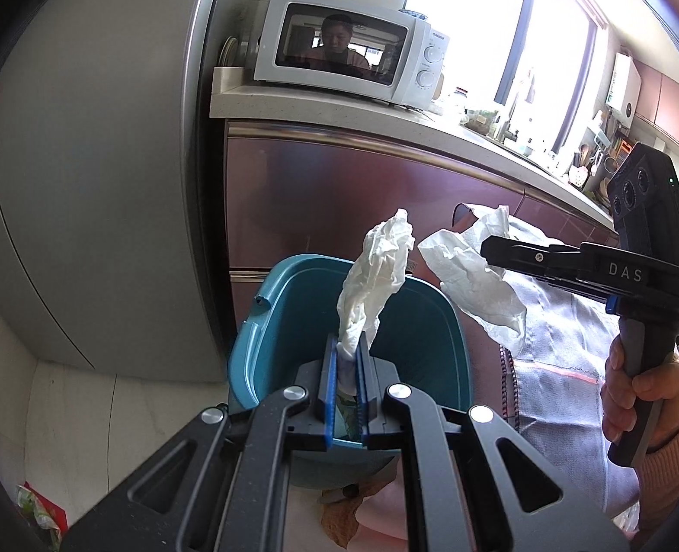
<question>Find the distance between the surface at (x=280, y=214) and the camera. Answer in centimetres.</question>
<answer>49.2 cm.</answer>
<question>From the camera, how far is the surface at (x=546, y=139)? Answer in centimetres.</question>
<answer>About 118.9 cm from the camera.</answer>
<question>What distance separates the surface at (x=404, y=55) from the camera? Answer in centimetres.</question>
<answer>44.3 cm from the camera.</answer>
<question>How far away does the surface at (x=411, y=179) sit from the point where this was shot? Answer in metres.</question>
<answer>Depth: 0.487 m.</answer>
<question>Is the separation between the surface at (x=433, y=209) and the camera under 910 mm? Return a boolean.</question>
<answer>true</answer>
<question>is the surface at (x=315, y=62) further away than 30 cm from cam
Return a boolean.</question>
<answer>true</answer>
